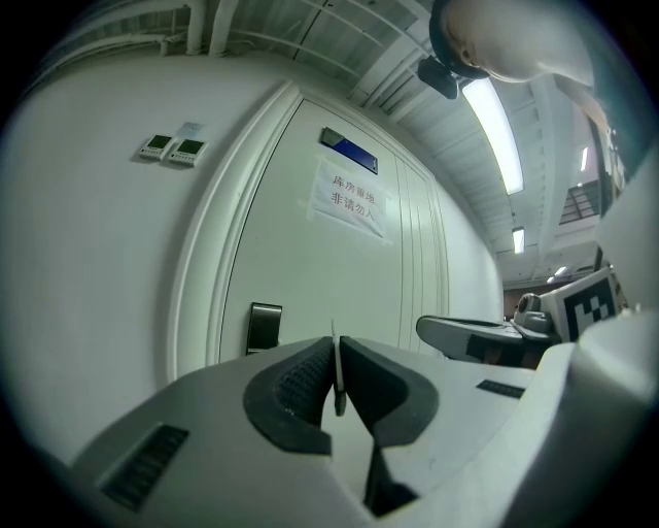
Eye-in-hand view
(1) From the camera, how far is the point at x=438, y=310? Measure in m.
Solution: 0.694
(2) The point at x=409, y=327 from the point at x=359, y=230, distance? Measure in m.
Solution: 0.431
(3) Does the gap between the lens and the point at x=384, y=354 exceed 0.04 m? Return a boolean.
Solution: True
